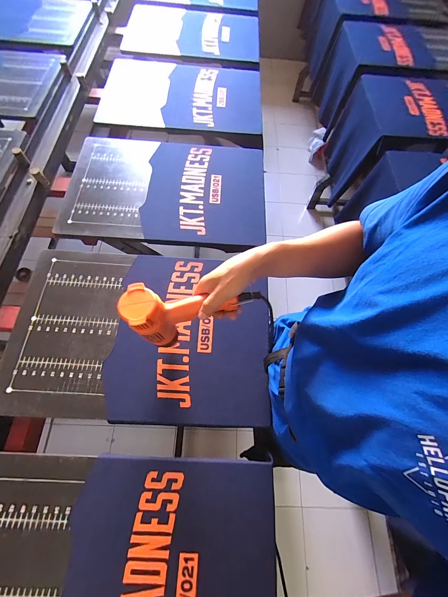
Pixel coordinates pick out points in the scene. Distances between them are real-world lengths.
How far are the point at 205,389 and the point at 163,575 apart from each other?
12.33 inches

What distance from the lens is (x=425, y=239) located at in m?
0.250

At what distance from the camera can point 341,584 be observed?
1144 millimetres

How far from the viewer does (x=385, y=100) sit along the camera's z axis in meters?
1.258

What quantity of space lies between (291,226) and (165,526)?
212.6 cm

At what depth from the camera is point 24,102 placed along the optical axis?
0.963 meters

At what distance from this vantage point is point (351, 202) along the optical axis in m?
1.213

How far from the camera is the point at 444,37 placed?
137.6 cm

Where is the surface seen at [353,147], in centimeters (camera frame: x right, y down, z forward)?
(75.3, -88.2, 149.6)

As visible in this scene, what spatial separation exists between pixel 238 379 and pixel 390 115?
5.117ft

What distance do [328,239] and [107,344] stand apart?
20.41 inches

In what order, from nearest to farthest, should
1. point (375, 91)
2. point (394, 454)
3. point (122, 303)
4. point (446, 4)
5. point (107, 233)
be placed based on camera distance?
point (394, 454)
point (122, 303)
point (107, 233)
point (375, 91)
point (446, 4)

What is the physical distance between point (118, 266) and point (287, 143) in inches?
89.26

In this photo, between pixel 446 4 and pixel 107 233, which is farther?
pixel 446 4

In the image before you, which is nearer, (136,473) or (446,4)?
(136,473)

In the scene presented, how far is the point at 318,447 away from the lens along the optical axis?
0.383 meters

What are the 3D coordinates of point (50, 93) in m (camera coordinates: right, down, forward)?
(-0.714, -0.846, 1.056)

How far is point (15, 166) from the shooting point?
0.798 meters

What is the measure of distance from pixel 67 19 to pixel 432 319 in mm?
1884

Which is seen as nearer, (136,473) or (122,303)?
(122,303)

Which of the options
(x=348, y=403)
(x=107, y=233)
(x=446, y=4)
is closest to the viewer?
(x=348, y=403)

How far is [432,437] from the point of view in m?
0.208

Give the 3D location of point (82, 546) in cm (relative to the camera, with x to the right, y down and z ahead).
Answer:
(-25.2, 44.1, 45.7)
